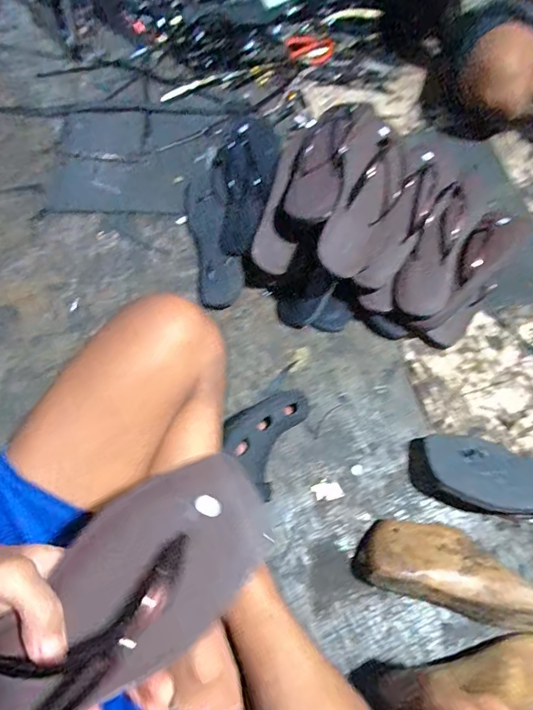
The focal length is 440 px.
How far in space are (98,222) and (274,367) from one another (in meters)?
0.402

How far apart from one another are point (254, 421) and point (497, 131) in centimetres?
75.6

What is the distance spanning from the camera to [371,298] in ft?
2.095

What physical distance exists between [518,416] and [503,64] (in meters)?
0.599

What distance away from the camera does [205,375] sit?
1.353 feet

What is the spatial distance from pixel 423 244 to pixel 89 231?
54.2 centimetres

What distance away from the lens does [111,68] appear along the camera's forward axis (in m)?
0.939

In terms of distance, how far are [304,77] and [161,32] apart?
342mm

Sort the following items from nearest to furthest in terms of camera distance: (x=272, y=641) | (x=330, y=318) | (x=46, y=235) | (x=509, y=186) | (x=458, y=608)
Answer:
(x=272, y=641) < (x=458, y=608) < (x=330, y=318) < (x=46, y=235) < (x=509, y=186)

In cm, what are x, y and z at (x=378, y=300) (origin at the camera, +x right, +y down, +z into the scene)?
(16.2, -7.9, 63.8)

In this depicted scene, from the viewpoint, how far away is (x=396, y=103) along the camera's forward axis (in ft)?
3.023

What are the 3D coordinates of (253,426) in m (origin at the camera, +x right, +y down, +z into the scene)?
(-0.015, 0.082, 0.509)

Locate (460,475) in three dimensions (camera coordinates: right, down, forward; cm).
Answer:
(24.2, 15.0, 54.8)

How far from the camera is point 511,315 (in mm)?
691

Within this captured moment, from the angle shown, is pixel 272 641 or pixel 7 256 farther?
pixel 7 256

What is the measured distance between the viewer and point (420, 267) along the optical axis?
632 millimetres

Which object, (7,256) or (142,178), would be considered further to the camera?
(142,178)

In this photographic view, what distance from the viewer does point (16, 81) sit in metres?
0.928

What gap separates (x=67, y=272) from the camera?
715mm

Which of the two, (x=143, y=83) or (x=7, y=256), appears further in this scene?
(x=143, y=83)

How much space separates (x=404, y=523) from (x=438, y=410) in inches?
6.57

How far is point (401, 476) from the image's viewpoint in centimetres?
59.3

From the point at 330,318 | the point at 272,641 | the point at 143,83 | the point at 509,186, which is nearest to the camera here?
the point at 272,641
